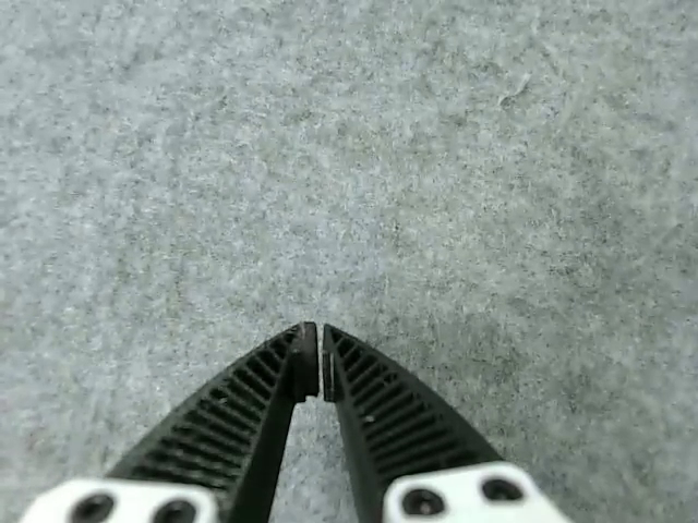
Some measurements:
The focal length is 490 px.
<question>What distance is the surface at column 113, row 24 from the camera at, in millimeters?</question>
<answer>202</answer>
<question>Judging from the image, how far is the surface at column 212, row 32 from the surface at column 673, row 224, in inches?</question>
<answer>7.1</answer>
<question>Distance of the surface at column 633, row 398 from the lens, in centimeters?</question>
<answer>14.6</answer>
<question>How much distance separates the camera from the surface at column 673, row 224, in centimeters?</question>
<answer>15.9</answer>
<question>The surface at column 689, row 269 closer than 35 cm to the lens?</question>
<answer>Yes</answer>
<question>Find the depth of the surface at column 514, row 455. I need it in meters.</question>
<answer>0.144</answer>
